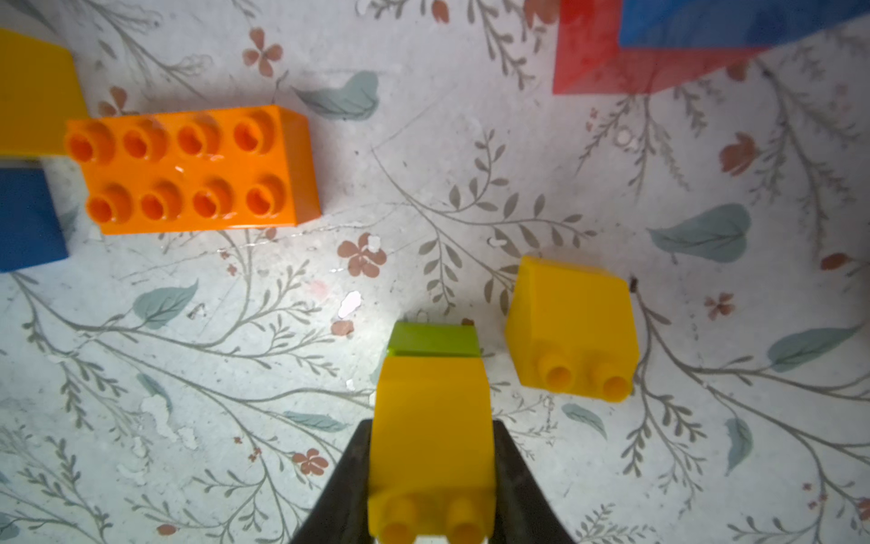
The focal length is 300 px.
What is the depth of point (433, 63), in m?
0.10
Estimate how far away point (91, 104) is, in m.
0.10
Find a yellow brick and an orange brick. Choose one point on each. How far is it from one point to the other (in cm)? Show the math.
Yellow brick: pixel (569, 331), depth ≈ 8.9 cm
Orange brick: pixel (213, 168), depth ≈ 8.9 cm
Gap in the image plane ≈ 11.3 cm
Depth gap = 8.9 - 8.9 = 0.0 cm
Distance = √(gap in the image plane² + depth gap²) = √(11.3² + 0.0²) = 11.3 cm
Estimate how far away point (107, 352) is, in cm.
12.9
